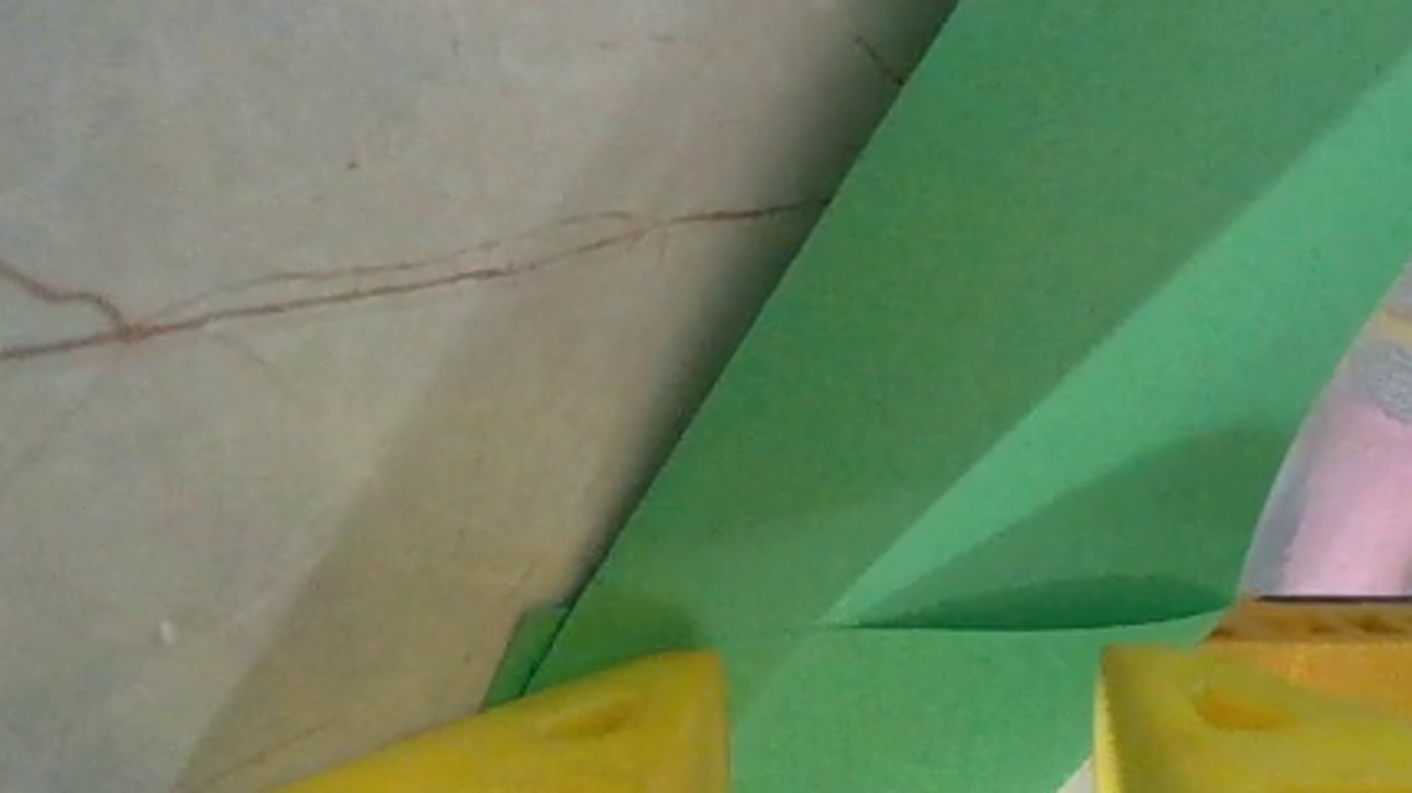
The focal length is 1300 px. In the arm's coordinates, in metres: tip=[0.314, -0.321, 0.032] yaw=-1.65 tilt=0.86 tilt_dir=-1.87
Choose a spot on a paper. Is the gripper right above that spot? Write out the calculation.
Paper: at (1275, 90)
Going straight down, the gripper lands at: (798, 632)
Gap right in the picture ≈ 0.051 m
Gap up in the picture ≈ 0.028 m
Picture right, in the arm's axes = (cos(yaw), sin(yaw)) = (cos(-1.65), sin(-1.65)) = (-0.079, -0.997)
Picture up, in the arm's axes = (-sin(yaw), cos(yaw)) = (0.997, -0.079)
Move = gap right · picture right + gap up · picture up = 0.051 · (-0.079, -0.997) + 0.028 · (0.997, -0.079) = (0.024, -0.053) m
Goal = tip + move = (0.314, -0.321) + (0.024, -0.053) = (0.338, -0.374) m
Distance to move = √(0.024² + (-0.053)²) = 0.058 m
Lined up (within 0.02 m)? 0.058 ≥ 0.02, so no
